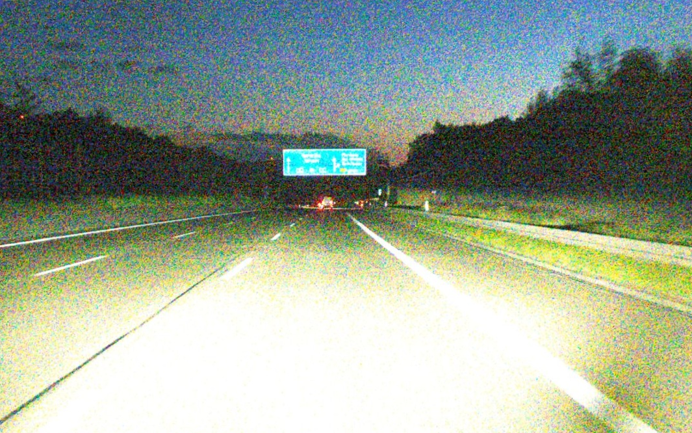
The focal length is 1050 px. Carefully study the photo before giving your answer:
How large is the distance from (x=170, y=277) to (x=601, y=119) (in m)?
17.4

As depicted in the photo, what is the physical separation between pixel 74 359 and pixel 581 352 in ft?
16.3

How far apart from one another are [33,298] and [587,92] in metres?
27.1

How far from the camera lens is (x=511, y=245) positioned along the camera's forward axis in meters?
30.2

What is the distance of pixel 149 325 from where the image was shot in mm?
12251

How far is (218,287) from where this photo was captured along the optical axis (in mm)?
17470

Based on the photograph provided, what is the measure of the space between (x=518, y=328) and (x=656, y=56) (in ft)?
107

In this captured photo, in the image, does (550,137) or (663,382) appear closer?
(663,382)

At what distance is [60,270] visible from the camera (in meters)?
20.5

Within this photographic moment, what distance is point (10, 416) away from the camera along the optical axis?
23.4 ft

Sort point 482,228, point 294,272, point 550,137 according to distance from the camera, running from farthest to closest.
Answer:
point 550,137, point 482,228, point 294,272

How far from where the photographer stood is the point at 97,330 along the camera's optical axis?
11.8 meters

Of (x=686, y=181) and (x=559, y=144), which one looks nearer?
(x=686, y=181)

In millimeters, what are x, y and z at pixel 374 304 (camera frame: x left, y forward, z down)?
(-414, 15129, 1202)

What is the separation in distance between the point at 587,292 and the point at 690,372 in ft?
27.1

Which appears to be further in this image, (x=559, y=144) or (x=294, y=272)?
(x=559, y=144)

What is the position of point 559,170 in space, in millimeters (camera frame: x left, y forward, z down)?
(-7653, 37734, -1583)

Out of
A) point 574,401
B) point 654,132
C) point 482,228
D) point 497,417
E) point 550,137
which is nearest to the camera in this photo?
point 497,417

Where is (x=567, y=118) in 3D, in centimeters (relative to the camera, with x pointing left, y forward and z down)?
(-766, 3631, -325)

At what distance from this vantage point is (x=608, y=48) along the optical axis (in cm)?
3833

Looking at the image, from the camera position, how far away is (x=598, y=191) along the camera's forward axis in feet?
106

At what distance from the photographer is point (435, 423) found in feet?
23.7

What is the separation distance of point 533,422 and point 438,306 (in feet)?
25.2
